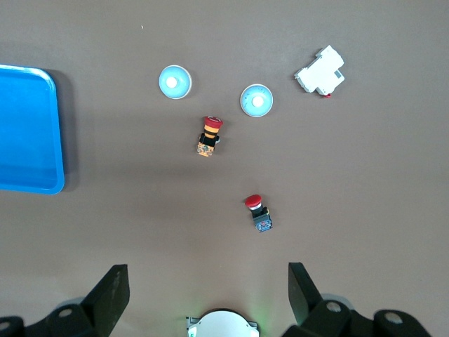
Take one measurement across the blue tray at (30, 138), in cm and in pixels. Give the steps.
Real size ≈ 26.1 cm
Edge pixels: (32, 68), (32, 192)
Size in pixels = 192 - 68 = 124 px
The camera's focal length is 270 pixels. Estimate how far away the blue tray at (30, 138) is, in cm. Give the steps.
Depth = focal length * real size / size in pixels = 270 * 26.1 / 124 = 56.8 cm
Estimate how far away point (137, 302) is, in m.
0.711
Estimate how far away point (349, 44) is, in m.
0.503
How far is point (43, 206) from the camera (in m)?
0.635
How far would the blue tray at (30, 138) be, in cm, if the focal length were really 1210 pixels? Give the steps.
Depth = focal length * real size / size in pixels = 1210 * 26.1 / 124 = 254.7 cm
